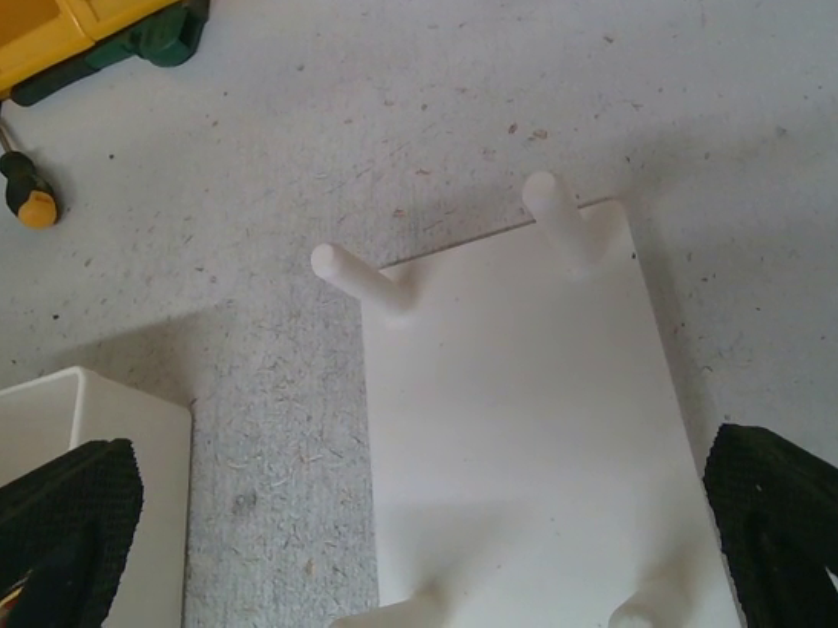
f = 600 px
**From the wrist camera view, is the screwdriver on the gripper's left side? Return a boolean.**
true

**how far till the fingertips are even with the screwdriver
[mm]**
Still 316 mm.

